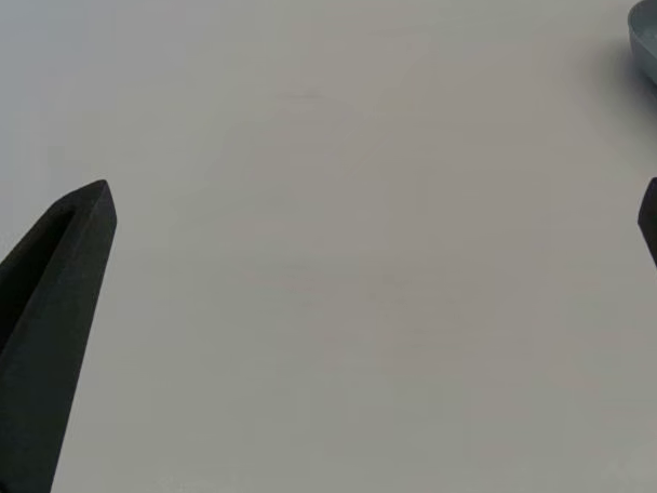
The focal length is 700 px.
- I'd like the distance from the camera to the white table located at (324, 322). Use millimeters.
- roughly 225 mm
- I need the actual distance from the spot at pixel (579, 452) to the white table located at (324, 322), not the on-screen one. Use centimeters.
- roughly 8.4 cm
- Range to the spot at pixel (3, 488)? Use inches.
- roughly 2.9 in
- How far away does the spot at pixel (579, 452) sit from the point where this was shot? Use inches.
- roughly 7.5 in
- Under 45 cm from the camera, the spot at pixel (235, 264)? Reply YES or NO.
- YES
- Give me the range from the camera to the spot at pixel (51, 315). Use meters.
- roughly 0.091 m
